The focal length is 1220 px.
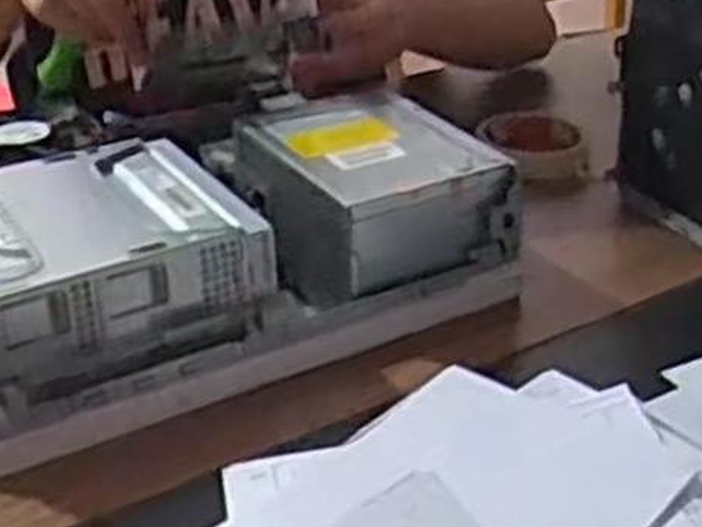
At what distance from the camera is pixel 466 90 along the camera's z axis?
121.8cm

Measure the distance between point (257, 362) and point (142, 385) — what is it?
0.07 m

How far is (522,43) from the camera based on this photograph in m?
1.18

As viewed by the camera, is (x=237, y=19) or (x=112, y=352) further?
(x=237, y=19)

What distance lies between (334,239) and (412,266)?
5.0 centimetres

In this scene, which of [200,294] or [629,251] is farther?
[629,251]

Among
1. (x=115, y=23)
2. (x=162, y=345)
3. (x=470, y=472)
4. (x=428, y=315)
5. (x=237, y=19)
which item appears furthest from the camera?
(x=237, y=19)

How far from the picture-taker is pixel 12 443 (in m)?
0.62

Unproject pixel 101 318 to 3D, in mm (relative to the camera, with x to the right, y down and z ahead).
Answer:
(-123, 26, 632)

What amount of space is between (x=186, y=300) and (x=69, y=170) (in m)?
0.14

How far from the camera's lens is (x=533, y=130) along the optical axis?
40.51 inches

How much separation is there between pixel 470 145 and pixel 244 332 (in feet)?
0.61

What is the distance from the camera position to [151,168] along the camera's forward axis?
0.74 metres

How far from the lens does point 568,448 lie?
0.61 m

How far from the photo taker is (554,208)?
3.060 ft

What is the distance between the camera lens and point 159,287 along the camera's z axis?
645mm

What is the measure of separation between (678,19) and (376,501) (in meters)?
0.42

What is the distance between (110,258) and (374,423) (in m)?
0.16

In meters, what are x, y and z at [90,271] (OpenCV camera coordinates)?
(-0.127, 0.003, 0.623)

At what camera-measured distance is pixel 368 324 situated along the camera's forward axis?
716 mm

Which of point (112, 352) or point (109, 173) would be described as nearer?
point (112, 352)

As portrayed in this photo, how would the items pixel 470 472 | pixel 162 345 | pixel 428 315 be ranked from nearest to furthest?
pixel 470 472
pixel 162 345
pixel 428 315

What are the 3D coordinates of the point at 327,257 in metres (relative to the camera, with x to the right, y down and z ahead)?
(-0.013, -0.004, 0.722)
